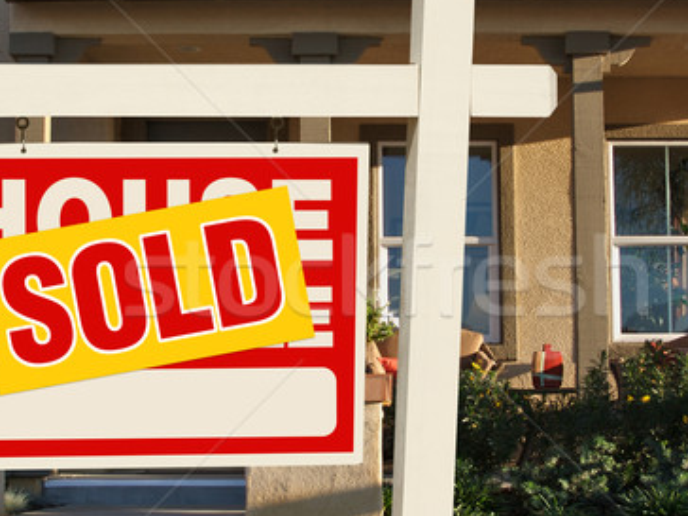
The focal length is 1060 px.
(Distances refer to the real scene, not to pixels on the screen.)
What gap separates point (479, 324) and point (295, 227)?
824 centimetres

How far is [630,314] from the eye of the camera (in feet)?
33.1

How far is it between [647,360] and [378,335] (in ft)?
6.75

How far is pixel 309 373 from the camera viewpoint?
73.1 inches

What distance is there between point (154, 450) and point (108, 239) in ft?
1.25

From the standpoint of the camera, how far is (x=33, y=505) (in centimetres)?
724

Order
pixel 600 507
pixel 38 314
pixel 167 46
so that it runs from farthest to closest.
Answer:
pixel 167 46, pixel 600 507, pixel 38 314

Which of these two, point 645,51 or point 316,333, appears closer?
point 316,333

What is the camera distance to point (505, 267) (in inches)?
386

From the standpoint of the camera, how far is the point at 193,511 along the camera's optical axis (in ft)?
22.9

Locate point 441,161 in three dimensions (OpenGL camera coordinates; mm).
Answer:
(166, 165, -1814)

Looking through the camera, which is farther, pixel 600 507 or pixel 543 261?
pixel 543 261

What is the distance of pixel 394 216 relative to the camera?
10.1 m

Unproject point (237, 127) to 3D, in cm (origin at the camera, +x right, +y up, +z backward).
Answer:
(-89, 109, -898)

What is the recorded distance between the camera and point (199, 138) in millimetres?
9218

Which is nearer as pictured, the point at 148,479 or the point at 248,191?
the point at 248,191

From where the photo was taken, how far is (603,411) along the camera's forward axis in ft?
24.0

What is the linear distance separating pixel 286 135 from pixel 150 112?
757 cm

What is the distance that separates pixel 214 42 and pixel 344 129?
1661 mm

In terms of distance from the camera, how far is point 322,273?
183 cm

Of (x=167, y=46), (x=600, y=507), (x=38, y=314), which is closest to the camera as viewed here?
(x=38, y=314)

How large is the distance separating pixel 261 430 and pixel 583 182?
21.4 feet

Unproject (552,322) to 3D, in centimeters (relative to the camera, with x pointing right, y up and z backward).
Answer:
(194, -60, -980)
